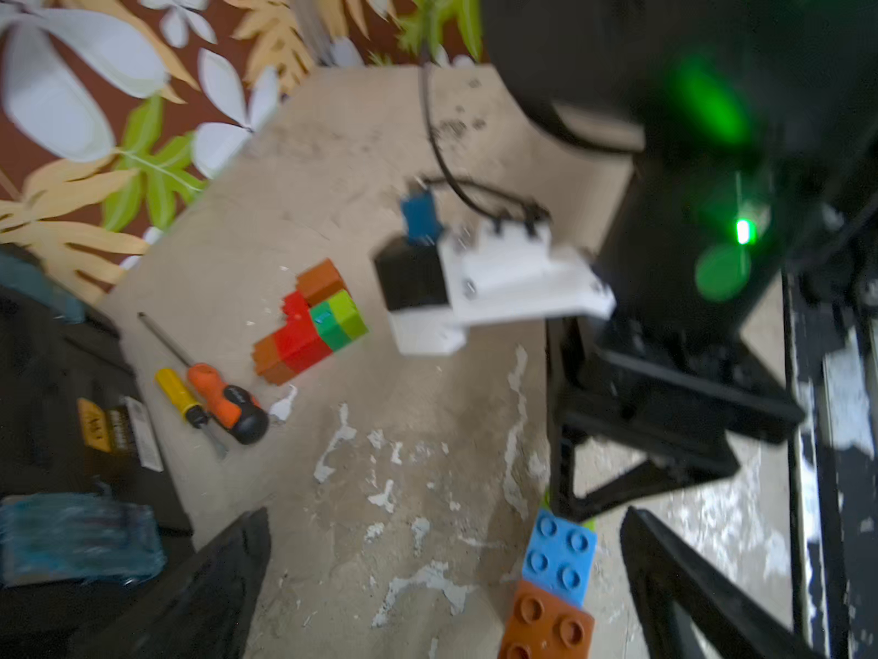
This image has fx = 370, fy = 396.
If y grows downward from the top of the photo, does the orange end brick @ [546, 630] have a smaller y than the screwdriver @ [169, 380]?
no

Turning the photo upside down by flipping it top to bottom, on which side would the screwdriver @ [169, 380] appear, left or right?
left

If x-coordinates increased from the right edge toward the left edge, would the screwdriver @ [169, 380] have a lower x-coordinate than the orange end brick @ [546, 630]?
no

